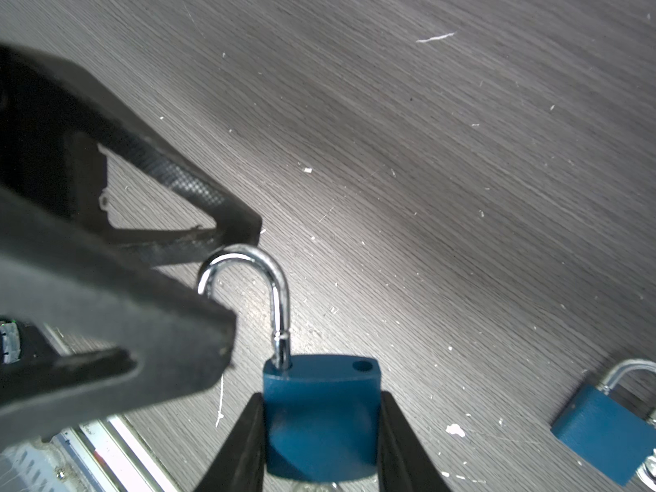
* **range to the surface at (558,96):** 7 inches
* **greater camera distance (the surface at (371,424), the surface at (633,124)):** the surface at (633,124)
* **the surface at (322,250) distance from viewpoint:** 8 inches
